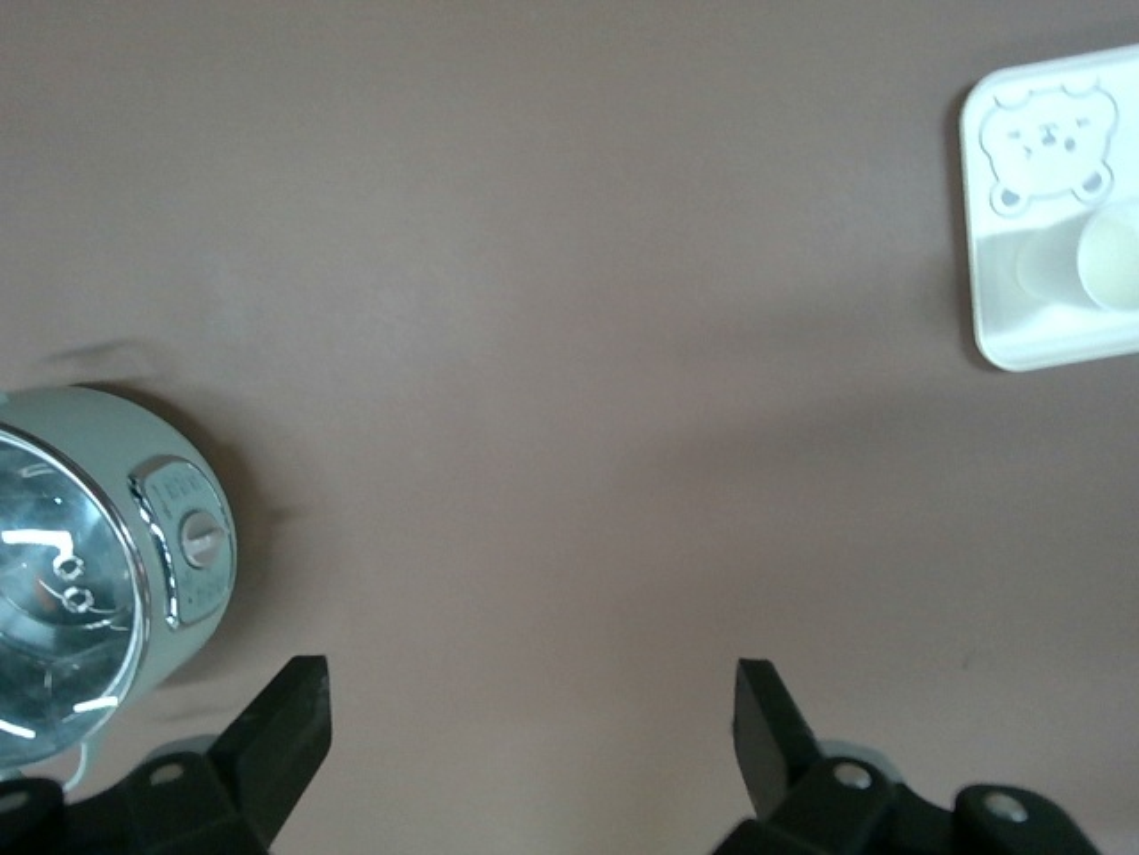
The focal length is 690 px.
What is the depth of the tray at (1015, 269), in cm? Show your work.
Physical size ≈ 22.5 cm
Edges: (1049, 61), (1049, 366)
Apparent size = 366 − 61 = 305 px
Distance = focal length × physical size ÷ apparent size = 690 × 22.5 ÷ 305 = 50.9 cm
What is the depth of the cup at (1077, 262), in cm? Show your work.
Physical size ≈ 6.7 cm
Edges: (1077, 216), (1077, 305)
Apparent size = 305 − 216 = 89 px
Distance = focal length × physical size ÷ apparent size = 690 × 6.7 ÷ 89 = 51.9 cm
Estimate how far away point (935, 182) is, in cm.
52.4
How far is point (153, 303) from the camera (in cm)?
53.8
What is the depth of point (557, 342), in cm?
54.3
